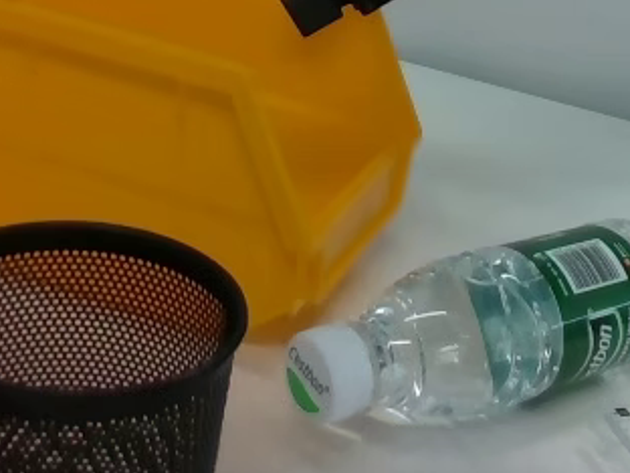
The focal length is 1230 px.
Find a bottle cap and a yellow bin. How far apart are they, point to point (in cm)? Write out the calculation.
Bottle cap: at (330, 366), depth ~ 40.5 cm
Yellow bin: at (47, 65), depth ~ 45.1 cm
Gap in the image plane ~ 14.6 cm
Depth gap = 45.1 - 40.5 = 4.6 cm
Distance = sqrt(gap in the image plane**2 + depth gap**2) = sqrt(14.6**2 + 4.6**2) = 15.3 cm
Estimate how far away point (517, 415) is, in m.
0.469
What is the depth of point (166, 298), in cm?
33.8
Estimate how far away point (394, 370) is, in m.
0.425
